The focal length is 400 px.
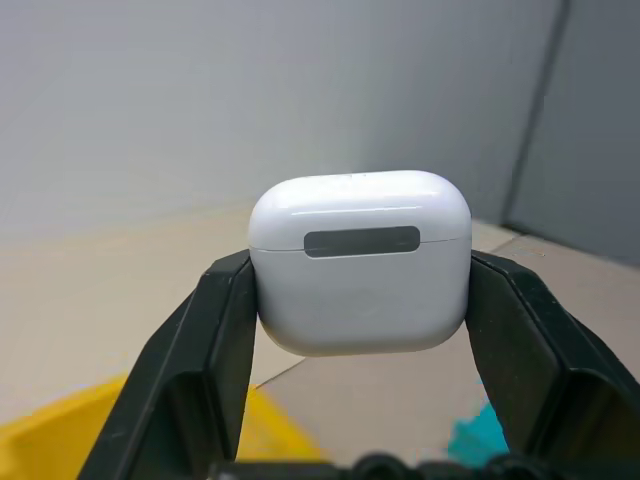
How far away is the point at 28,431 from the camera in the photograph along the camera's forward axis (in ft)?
0.597

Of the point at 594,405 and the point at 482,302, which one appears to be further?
the point at 482,302

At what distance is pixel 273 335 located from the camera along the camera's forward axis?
0.299ft

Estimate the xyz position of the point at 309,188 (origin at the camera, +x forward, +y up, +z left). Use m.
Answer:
(0.085, 0.012, 0.003)

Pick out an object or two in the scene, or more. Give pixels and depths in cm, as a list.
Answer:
- white case (360, 262): 8.4 cm

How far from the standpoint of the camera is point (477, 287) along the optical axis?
0.087 meters

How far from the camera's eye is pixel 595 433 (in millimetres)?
61

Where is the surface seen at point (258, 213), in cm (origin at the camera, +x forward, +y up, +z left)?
(8.4, 0.6, 1.4)

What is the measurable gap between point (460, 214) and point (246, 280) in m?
0.047

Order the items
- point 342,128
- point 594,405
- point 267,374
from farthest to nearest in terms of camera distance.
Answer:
1. point 342,128
2. point 267,374
3. point 594,405

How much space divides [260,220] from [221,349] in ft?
0.098

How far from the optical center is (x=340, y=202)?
8.2cm

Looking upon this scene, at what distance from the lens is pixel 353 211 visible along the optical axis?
0.268ft

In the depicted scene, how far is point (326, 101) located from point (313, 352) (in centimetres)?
80.1

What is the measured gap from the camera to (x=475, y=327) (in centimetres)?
8.8

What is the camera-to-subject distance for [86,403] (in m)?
0.202

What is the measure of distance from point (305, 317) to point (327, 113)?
80.2cm

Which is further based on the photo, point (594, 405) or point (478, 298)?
point (478, 298)
